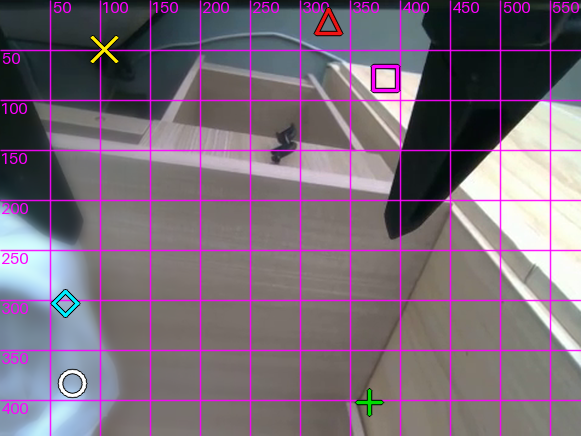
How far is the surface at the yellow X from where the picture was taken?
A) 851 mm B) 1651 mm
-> A)
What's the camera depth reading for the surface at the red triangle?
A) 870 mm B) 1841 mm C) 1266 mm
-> A)
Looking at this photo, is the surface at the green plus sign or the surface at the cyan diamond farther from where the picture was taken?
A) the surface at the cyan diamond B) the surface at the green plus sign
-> B)
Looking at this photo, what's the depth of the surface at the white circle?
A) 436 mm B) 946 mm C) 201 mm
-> A)
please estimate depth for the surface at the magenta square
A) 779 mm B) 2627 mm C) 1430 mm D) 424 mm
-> A)
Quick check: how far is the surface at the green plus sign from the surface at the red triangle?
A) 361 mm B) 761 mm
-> B)
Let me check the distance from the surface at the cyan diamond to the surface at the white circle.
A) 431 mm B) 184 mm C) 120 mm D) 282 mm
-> B)
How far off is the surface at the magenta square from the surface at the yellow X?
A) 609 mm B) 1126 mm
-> A)
